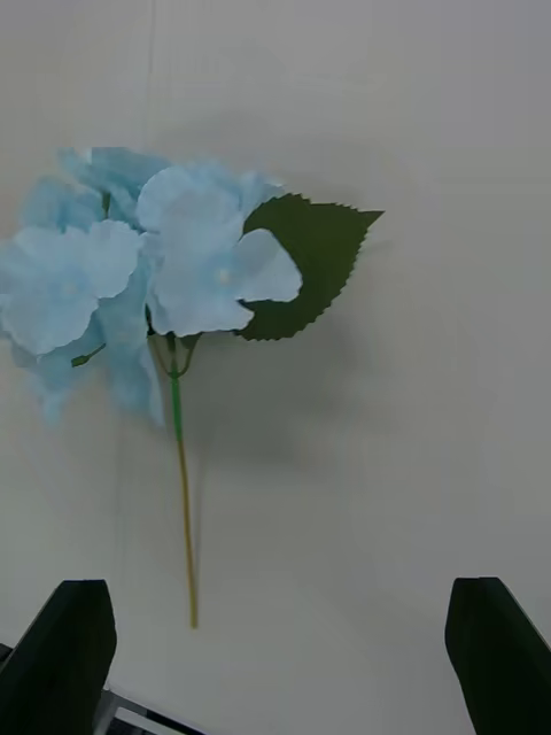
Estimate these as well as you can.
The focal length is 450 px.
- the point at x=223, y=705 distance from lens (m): 0.300
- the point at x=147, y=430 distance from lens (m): 0.289
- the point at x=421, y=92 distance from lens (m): 0.215
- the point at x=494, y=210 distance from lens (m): 0.212
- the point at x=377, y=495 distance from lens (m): 0.248
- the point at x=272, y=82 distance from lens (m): 0.237
